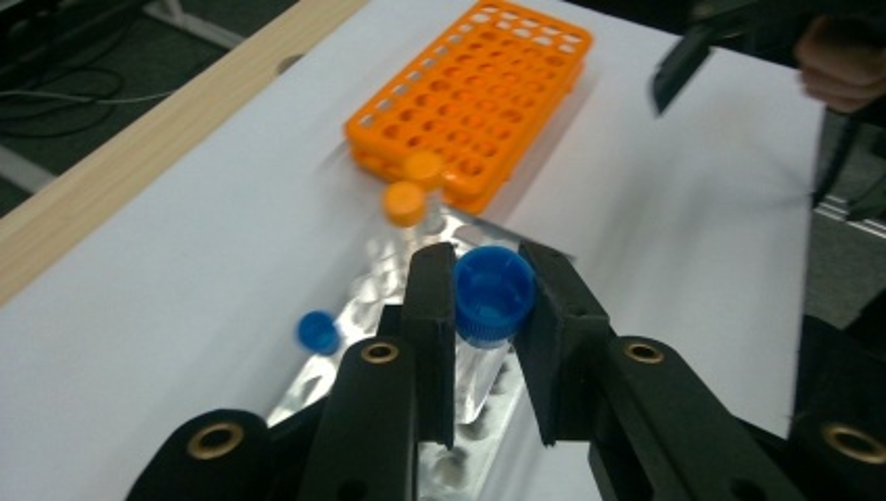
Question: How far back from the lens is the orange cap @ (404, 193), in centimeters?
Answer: 22 centimeters.

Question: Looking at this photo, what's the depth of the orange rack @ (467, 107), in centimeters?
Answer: 37 centimeters.

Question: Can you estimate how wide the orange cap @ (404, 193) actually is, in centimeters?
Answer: 2 centimeters.

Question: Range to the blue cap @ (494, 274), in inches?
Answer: 4 inches.

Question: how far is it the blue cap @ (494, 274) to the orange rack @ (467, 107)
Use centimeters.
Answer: 30 centimeters.

